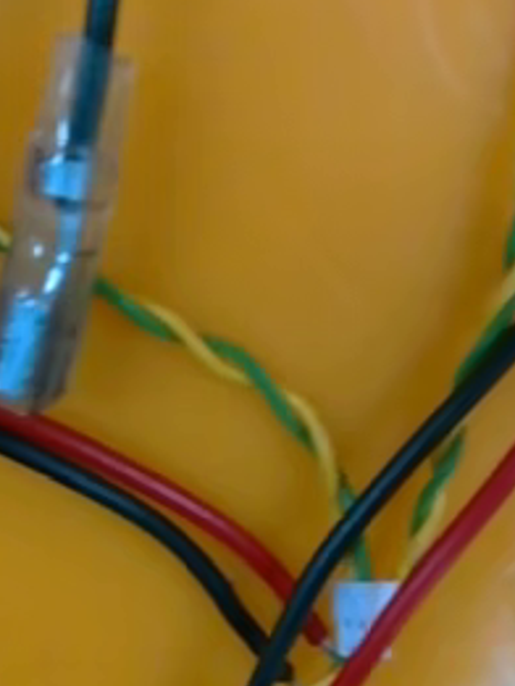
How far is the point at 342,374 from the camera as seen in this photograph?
78mm

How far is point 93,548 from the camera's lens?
7.9cm

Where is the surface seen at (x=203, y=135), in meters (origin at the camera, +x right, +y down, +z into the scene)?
(-0.004, -0.014, 0.072)

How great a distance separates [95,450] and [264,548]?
1.5 centimetres

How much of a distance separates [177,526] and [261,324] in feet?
0.054

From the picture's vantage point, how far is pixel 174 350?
75mm

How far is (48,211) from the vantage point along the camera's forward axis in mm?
64

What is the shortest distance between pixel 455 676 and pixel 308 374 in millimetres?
30

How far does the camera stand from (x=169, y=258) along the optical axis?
0.243 feet

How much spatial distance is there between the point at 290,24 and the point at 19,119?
0.019 meters

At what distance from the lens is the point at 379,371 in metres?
0.078

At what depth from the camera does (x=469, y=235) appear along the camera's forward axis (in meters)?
0.076

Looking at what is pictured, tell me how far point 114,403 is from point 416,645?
0.106 ft

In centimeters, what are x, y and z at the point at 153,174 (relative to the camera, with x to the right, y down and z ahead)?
(-0.7, -1.1, 7.2)

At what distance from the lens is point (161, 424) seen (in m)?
0.077

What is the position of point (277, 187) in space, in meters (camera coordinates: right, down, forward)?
(0.001, -0.010, 0.074)

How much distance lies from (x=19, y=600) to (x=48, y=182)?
1.38 inches

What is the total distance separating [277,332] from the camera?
7.6cm
